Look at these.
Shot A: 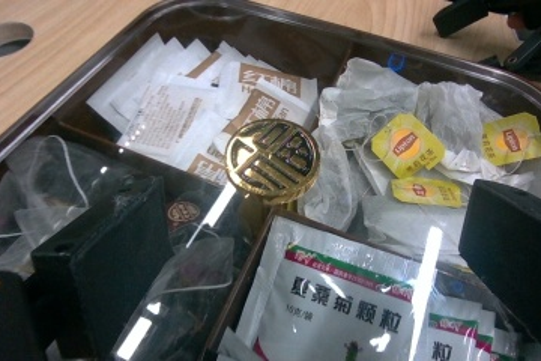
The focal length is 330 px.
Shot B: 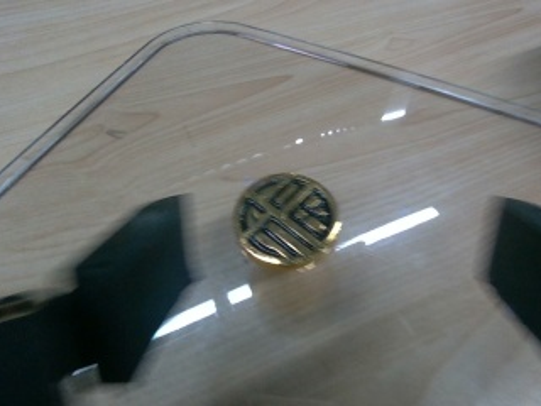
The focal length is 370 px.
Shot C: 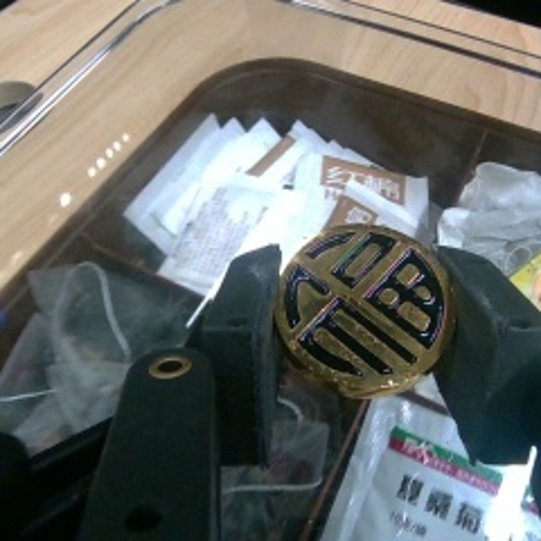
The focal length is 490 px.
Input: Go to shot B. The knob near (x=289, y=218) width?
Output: Approximately 32 mm.
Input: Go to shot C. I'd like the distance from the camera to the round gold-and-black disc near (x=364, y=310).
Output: The camera is 90 mm from the round gold-and-black disc near (x=364, y=310).
